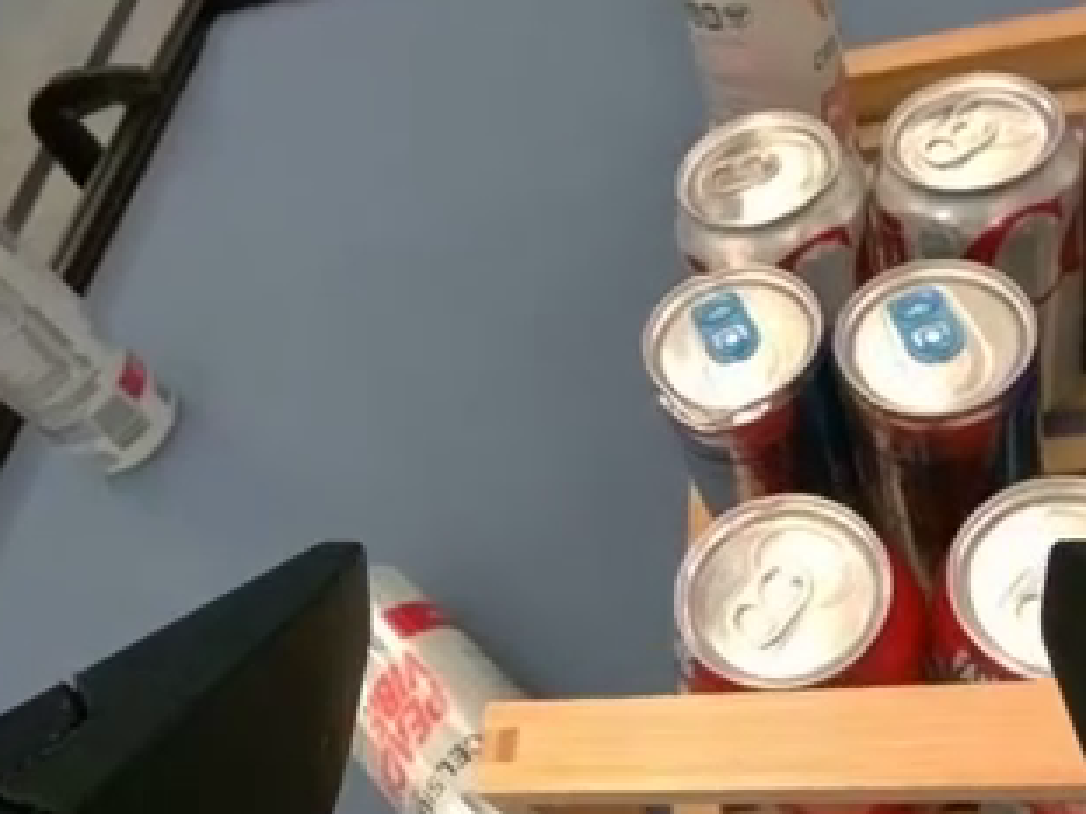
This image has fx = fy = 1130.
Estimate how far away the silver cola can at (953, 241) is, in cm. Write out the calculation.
True size ~ 6.4 cm
Opposite edges: (874, 241), (1084, 241)
Apparent size = 1084 - 874 = 210 px
Distance from the camera = focal length * true size / apparent size = 1130 * 6.4 / 210 = 34.4 cm
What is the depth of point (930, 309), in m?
0.295
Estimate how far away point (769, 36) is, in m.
0.427
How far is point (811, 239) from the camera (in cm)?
35.9
